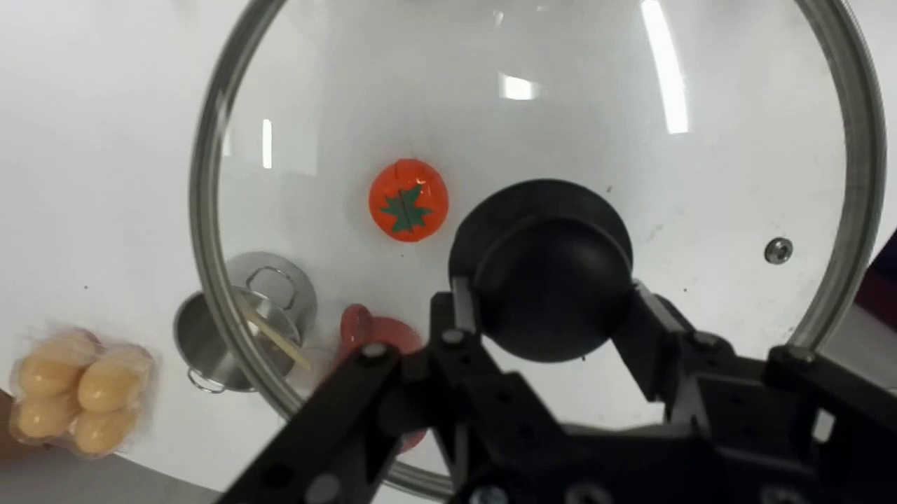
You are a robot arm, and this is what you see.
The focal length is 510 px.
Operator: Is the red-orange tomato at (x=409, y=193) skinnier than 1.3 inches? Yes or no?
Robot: No.
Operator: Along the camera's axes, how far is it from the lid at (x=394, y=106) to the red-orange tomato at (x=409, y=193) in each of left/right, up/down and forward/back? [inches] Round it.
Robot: 0 inches right, then 3 inches down, then 0 inches back.
